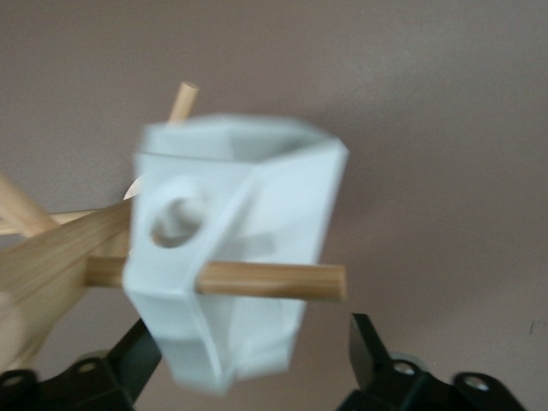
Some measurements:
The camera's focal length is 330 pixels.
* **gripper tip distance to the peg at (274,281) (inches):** 3.3
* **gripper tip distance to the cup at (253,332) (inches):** 0.5
